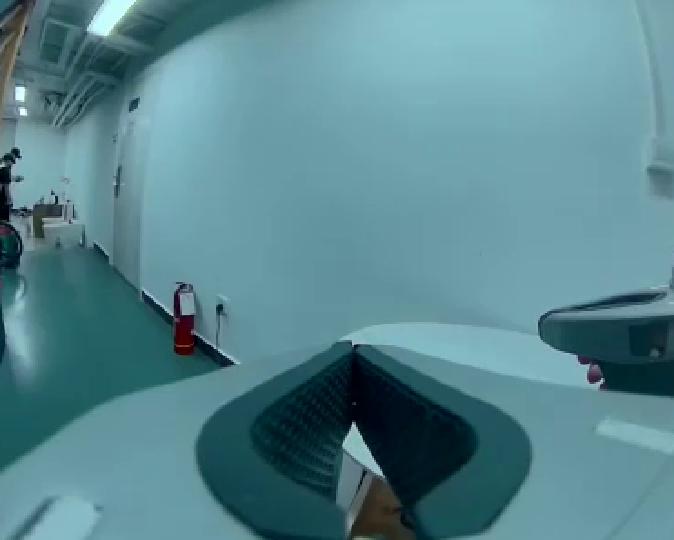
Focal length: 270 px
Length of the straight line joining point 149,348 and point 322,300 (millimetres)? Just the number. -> 1432
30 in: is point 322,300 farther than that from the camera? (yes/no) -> Yes.
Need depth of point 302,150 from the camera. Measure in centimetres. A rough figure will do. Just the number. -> 113
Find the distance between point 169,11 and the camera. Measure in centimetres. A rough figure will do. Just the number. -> 167
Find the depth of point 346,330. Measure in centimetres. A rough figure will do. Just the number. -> 115
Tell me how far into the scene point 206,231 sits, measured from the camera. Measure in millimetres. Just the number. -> 1618
